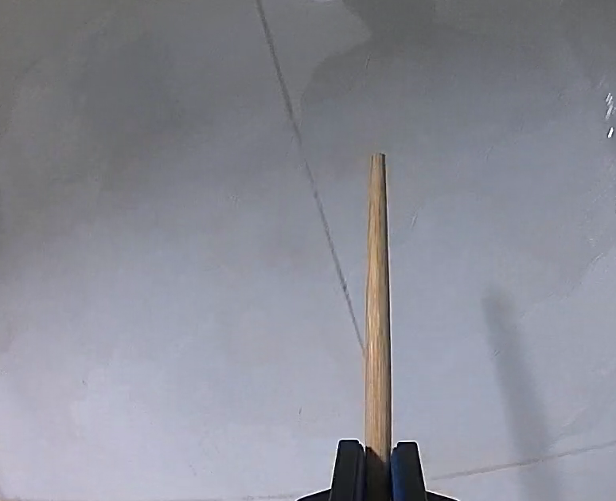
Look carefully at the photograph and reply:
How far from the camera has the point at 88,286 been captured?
0.798 ft

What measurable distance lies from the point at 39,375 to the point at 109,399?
0.064 m

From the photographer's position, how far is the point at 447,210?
179 millimetres

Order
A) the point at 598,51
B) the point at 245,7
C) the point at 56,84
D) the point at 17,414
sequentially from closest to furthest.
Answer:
the point at 598,51 → the point at 245,7 → the point at 56,84 → the point at 17,414

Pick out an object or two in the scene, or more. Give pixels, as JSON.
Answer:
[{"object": "light chopstick", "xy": [376, 299]}]

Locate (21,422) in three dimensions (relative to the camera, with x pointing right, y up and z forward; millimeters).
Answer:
(-213, -112, 296)

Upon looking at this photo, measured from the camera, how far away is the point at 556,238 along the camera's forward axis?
0.174m

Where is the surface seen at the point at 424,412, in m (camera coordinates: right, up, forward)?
(0.051, -0.071, 0.204)

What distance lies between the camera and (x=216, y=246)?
212mm

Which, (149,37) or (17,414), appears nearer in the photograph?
(149,37)

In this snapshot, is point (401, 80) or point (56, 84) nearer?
point (401, 80)

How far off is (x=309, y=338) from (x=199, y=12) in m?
0.151

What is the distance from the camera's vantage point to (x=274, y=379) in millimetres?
216

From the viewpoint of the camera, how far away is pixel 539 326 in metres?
0.185

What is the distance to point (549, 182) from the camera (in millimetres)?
168

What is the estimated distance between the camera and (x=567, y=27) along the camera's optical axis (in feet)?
0.490

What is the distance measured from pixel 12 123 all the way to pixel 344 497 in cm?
27.0

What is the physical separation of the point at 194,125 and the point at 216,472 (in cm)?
17.4
